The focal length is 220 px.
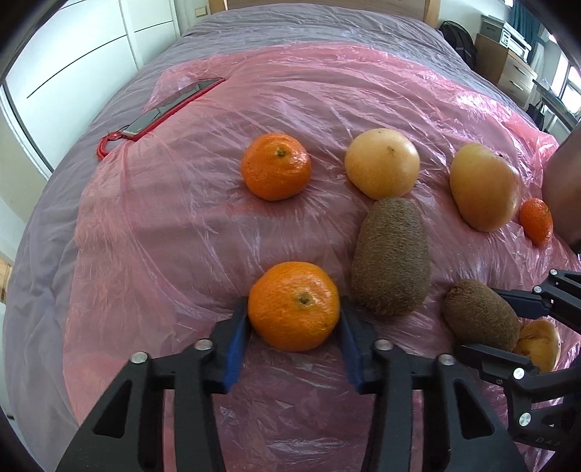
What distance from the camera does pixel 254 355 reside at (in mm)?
99

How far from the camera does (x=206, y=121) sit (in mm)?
169

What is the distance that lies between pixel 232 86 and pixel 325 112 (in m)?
0.13

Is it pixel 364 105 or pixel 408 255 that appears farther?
pixel 364 105

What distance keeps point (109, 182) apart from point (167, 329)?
0.14 metres

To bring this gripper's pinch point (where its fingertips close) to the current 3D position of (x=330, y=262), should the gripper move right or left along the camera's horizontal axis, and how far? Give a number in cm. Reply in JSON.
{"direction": "right", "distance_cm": 2.2}

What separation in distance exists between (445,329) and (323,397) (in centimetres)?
7.9

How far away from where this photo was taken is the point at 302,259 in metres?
0.12

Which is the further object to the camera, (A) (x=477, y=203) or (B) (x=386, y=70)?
(B) (x=386, y=70)

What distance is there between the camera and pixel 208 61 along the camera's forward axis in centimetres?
28.1

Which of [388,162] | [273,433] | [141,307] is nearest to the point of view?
[273,433]

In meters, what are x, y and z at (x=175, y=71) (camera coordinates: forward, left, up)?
(0.273, 0.210, 0.316)

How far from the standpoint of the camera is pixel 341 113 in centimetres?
16.2

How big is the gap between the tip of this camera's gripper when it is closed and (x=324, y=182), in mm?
83

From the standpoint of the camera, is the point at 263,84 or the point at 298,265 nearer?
the point at 298,265

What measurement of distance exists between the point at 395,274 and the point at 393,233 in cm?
2.2

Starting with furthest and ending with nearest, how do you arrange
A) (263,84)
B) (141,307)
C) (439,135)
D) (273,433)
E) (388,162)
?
(263,84), (439,135), (388,162), (141,307), (273,433)

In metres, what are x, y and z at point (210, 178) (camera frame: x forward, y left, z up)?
(0.141, 0.055, 0.045)

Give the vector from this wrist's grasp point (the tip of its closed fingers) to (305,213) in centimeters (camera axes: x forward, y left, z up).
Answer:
(0.7, -0.9, 5.4)

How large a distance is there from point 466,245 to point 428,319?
64mm

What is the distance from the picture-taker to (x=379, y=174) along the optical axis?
0.12 meters

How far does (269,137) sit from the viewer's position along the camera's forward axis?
125 mm

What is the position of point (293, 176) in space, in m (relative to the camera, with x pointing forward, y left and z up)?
(0.126, -0.001, 0.040)

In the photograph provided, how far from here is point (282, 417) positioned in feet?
0.26

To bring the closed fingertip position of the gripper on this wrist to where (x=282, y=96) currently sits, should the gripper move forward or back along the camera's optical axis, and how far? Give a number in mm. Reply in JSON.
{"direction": "forward", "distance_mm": 45}

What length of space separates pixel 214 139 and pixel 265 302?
13.6cm

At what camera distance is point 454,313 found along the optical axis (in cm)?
9.6
